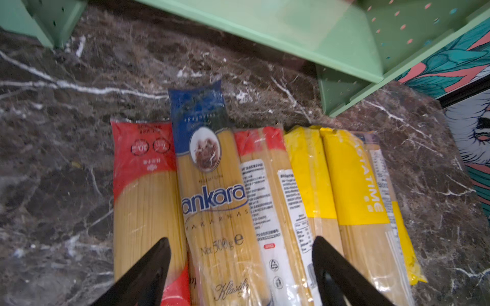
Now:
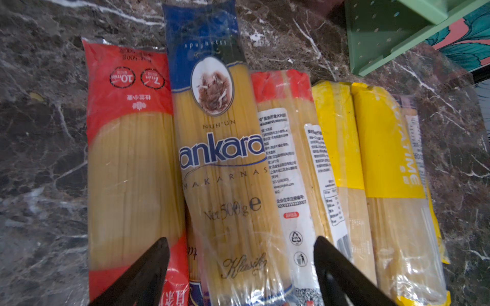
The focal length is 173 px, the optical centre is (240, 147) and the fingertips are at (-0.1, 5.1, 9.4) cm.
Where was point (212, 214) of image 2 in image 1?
[206, 249]
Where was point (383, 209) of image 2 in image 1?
[353, 235]
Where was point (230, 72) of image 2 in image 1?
[218, 137]
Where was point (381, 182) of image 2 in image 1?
[349, 212]
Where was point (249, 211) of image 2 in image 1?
[234, 246]
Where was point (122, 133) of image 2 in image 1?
[139, 190]
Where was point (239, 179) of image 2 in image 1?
[226, 220]
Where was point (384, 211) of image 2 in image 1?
[354, 236]
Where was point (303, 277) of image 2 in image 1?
[281, 298]
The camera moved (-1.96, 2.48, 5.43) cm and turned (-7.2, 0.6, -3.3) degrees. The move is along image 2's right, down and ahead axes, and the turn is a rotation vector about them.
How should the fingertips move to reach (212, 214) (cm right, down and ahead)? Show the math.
Same point in image 1: (206, 249)
Lens distortion: small, but non-square pixels can throw off triangulation
Estimated depth ≈ 13.0 cm
Right of the camera ≈ -2.1 cm
Down from the camera ≈ 4.7 cm
From the fingertips = (right, down, depth) - fingertips = (-2.1, 4.7, 13.0) - (-0.1, 5.1, 9.4) = (-2.0, -0.4, 3.6) cm
Between the fingers? no
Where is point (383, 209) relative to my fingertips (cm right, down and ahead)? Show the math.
Same point in image 1: (353, 235)
Lens distortion: small
With the camera's turn undone = (353, 235) rotated by (7.2, -0.6, 3.3) degrees = (340, 214)
Disparity in x = 340 - 383 = -43 px
Pixels from centre = 340 - 240 = 100 px
Depth = (focal length × move right - pixels from centre × move ahead) / disparity = (173 × (-1.96) - 100 × 5.43) / (-43) = (-339.08 - 543) / (-43) = -882.08 / (-43) = 20.5 cm
Right of the camera ≈ 17.1 cm
Down from the camera ≈ 6.9 cm
From the fingertips = (right, down, depth) - fingertips = (17.1, 6.9, 20.5) - (-0.1, 5.1, 9.4) = (17.2, 1.8, 11.1) cm
Between the fingers? no
